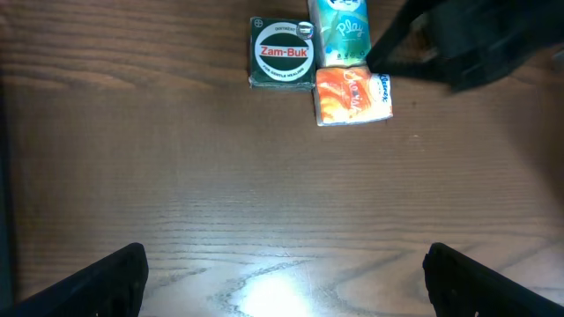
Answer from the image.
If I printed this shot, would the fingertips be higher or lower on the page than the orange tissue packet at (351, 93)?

lower

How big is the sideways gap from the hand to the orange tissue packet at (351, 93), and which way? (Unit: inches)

right: 2.5 in

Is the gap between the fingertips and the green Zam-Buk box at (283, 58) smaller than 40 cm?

yep

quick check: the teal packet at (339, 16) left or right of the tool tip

right

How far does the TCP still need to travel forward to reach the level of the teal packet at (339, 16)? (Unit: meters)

0.228 m

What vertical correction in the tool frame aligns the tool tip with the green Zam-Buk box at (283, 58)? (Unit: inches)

up: 1.5 in

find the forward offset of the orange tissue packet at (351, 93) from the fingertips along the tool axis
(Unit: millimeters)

202 mm

